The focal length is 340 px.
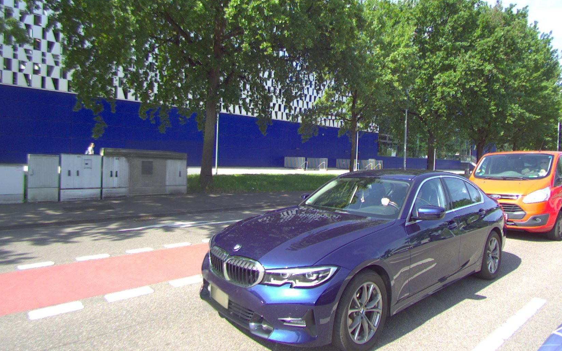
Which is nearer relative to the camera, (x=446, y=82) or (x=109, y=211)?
(x=109, y=211)

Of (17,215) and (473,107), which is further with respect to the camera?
(473,107)

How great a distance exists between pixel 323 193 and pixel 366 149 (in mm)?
40990

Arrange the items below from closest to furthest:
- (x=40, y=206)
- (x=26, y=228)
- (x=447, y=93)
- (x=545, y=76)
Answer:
(x=26, y=228)
(x=40, y=206)
(x=447, y=93)
(x=545, y=76)

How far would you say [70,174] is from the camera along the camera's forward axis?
36.2 ft

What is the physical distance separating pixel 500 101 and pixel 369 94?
10757 millimetres

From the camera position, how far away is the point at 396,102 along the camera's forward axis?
20.6 meters

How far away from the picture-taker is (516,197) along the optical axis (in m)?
7.10

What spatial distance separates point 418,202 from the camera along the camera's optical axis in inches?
162

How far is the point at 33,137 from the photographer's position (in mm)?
22386

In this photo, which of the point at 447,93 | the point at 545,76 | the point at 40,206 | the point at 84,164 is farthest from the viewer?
the point at 545,76

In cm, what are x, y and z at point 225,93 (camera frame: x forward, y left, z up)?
(1427, 233, 332)

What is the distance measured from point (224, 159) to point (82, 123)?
37.4 feet

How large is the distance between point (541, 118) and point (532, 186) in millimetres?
29192

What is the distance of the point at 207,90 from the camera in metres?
14.8

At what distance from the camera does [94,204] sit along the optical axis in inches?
425

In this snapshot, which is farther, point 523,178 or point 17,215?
point 17,215

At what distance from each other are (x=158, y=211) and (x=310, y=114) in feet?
43.8

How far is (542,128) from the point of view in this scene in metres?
34.1

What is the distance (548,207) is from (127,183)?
39.7 feet

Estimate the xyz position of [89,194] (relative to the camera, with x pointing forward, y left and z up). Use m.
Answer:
(11.50, 6.32, -0.60)

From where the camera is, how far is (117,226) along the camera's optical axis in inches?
317

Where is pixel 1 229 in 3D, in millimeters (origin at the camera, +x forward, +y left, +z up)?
(7689, 6117, -1136)
